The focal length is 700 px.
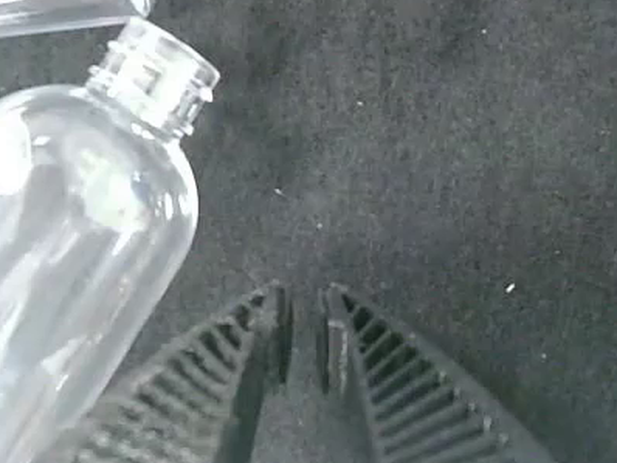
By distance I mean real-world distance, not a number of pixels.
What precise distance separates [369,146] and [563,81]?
0.132 ft

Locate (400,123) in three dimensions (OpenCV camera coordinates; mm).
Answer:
(18, -22, 139)

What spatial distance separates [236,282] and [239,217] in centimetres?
1.3

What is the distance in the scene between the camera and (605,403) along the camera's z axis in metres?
0.134

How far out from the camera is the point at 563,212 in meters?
0.135

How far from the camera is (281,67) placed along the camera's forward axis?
0.142m

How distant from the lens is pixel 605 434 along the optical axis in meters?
0.134

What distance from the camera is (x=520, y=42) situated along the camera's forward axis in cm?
13.6

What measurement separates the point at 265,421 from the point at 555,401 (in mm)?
57

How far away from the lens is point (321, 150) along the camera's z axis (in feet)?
0.463

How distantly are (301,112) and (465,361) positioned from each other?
0.059m

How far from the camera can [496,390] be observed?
0.137 m

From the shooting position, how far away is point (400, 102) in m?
0.139

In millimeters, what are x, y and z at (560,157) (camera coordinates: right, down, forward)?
(49, -15, 135)

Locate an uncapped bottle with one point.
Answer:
[14, 281]
